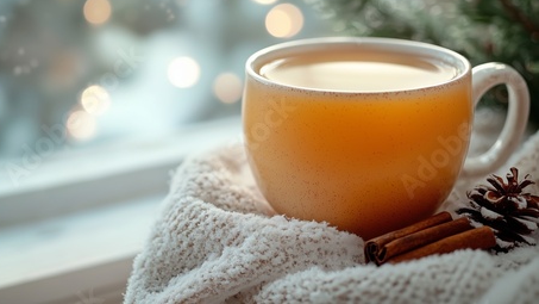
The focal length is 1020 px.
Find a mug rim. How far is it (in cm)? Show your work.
Location: (369, 42)
Endpoints: (248, 59), (464, 59)
Apparent span = 464 - 248 = 216 px
Actual span ≈ 10.9 cm
Distance = focal length · actual span / apparent span = 1020 · 10.9 / 216 = 51.5 cm
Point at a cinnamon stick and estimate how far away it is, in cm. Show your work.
Location: (452, 244)
Endpoints: (387, 260), (494, 235)
Apparent span = √((494 - 387)² + (260 - 235)²) = 110 px
Actual span ≈ 4.9 cm
Distance = focal length · actual span / apparent span = 1020 · 4.9 / 110 = 45.4 cm
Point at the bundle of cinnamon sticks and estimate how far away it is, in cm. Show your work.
Location: (428, 240)
Endpoints: (365, 249), (492, 230)
Apparent span = √((492 - 365)² + (249 - 230)²) = 128 px
Actual span ≈ 5.6 cm
Distance = focal length · actual span / apparent span = 1020 · 5.6 / 128 = 44.6 cm
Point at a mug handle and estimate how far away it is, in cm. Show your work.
Location: (512, 118)
Endpoints: (492, 171), (505, 64)
Apparent span = √((505 - 492)² + (171 - 64)²) = 108 px
Actual span ≈ 5.4 cm
Distance = focal length · actual span / apparent span = 1020 · 5.4 / 108 = 51.0 cm
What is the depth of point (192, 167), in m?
0.509
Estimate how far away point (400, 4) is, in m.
0.640
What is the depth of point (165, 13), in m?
0.638
